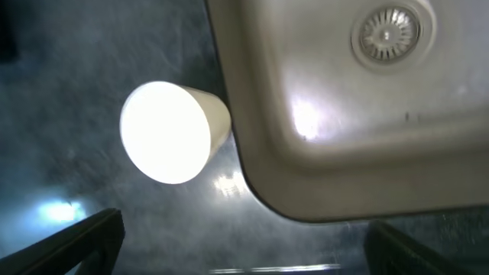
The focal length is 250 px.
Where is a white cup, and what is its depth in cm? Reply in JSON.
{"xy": [169, 131], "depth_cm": 18.7}
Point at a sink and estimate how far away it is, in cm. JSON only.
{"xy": [359, 131], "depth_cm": 39.9}
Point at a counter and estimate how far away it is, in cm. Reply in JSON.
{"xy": [69, 53], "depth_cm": 29.3}
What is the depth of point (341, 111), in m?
0.40
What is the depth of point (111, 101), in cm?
29.3
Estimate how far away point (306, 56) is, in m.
0.40
